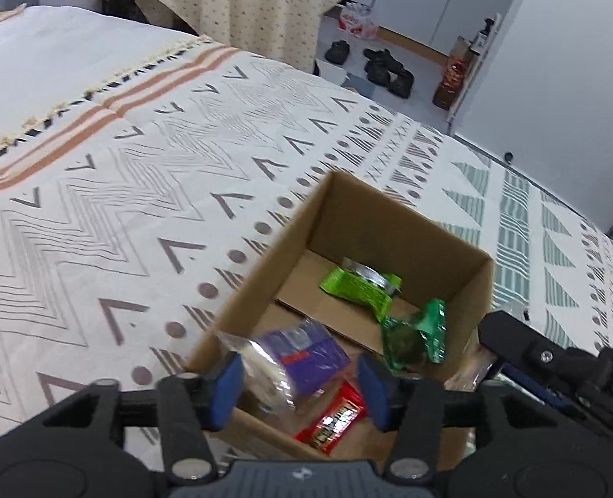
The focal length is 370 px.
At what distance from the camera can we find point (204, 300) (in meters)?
0.298

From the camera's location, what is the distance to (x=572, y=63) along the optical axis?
3.346 ft

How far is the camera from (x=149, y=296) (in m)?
0.288

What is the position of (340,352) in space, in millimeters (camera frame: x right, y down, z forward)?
(23, 71, 249)

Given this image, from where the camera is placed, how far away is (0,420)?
18.8 cm

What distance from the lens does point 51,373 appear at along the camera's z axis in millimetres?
224

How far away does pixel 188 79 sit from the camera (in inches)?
21.63

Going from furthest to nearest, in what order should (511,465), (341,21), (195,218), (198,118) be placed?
1. (341,21)
2. (198,118)
3. (195,218)
4. (511,465)

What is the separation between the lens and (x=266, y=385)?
0.175 meters

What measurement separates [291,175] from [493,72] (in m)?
1.267

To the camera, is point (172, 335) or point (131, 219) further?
point (131, 219)

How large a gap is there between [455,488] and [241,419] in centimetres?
12.2

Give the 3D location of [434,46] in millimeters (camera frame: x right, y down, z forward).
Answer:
(899, -1440, 2231)

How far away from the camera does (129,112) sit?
0.457 m

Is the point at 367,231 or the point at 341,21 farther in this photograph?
the point at 341,21

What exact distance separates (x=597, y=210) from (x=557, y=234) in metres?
1.264

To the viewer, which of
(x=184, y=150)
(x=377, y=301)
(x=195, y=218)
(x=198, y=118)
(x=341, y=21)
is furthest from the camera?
(x=341, y=21)

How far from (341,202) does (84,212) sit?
0.255 metres

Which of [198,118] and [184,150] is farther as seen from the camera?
[198,118]

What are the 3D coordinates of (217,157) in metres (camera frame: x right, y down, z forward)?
(-0.105, -0.110, 0.426)

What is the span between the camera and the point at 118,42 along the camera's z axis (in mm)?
601

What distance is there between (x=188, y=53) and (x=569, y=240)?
0.745m

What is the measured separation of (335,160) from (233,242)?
21.0 cm
